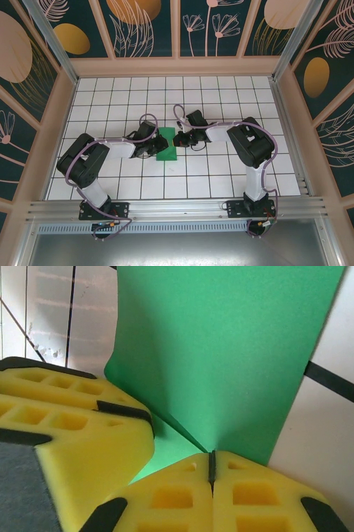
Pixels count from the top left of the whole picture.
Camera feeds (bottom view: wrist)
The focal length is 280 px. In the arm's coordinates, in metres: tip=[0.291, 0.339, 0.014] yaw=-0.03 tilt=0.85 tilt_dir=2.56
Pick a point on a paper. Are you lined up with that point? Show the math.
Paper: pixel (235, 306)
Where the gripper would land if lowered vertically: (221, 464)
Gap right in the image: about 0.009 m
Gap up in the image: about 0.052 m
Image right, in the arm's axes = (cos(yaw), sin(yaw)) = (cos(-0.03), sin(-0.03)) = (1.000, -0.030)
Image up, in the arm's axes = (-sin(yaw), cos(yaw)) = (0.030, 1.000)
Move = gap right * image right + gap up * image up = 0.009 * (1.000, -0.030) + 0.052 * (0.030, 1.000) = (0.011, 0.052) m
New position = tip + move = (0.291, 0.339) + (0.011, 0.052) = (0.302, 0.391) m
Distance to move = sqrt(0.011^2 + 0.052^2) = 0.053 m
Lined up (within 0.02 m)? 0.053 >= 0.02, so no
